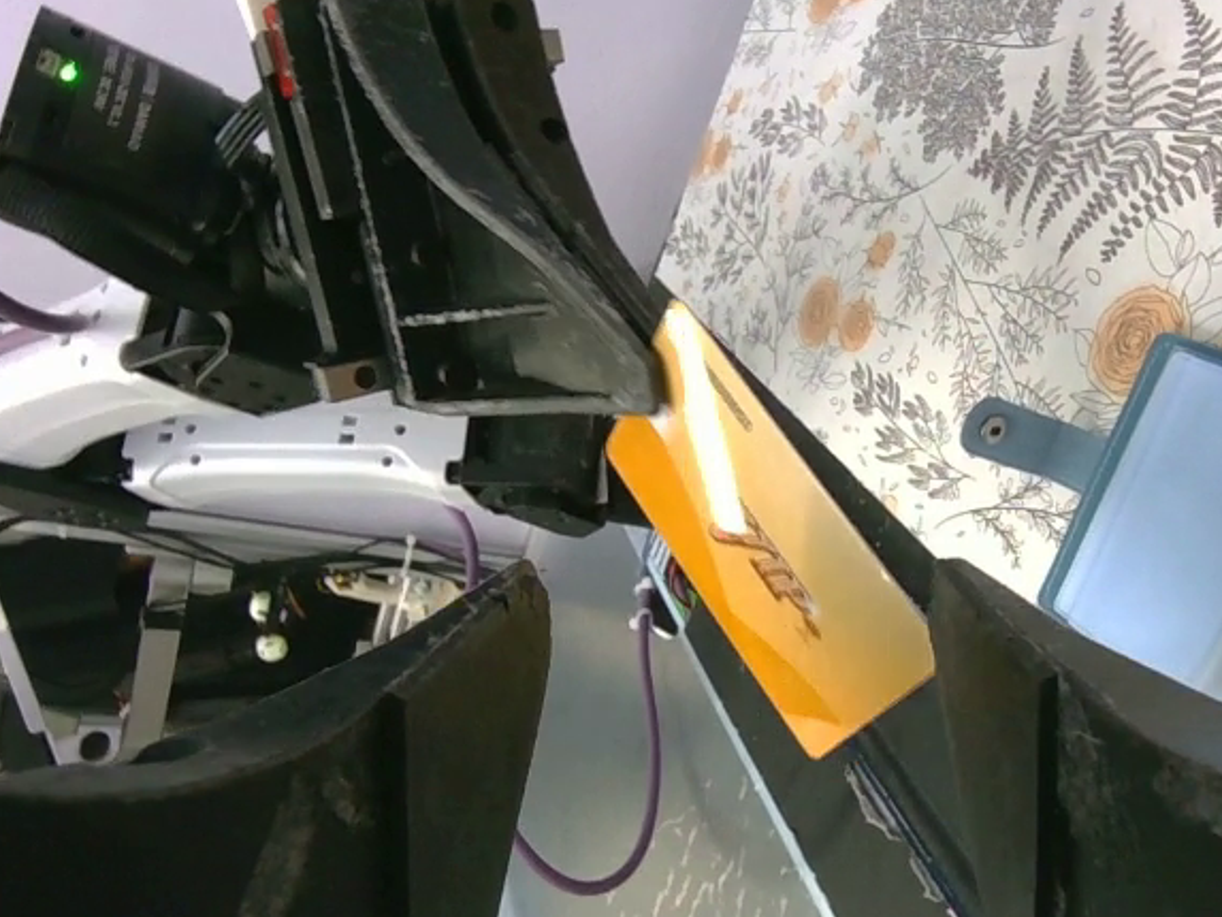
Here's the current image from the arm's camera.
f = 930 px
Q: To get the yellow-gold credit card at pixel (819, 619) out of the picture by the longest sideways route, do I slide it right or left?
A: left
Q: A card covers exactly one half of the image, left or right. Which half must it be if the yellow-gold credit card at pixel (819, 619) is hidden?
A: right
